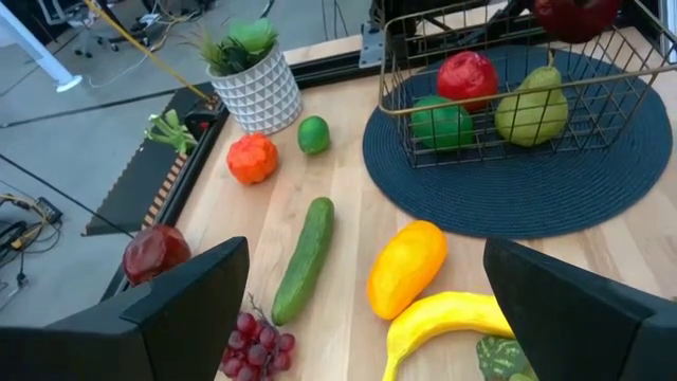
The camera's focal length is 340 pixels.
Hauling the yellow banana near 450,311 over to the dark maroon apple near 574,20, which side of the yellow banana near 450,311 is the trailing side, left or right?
Left
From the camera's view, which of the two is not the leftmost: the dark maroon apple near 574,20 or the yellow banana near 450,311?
The dark maroon apple
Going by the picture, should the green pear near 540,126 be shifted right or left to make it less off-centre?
Left
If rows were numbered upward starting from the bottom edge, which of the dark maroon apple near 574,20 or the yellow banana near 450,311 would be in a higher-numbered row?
The dark maroon apple
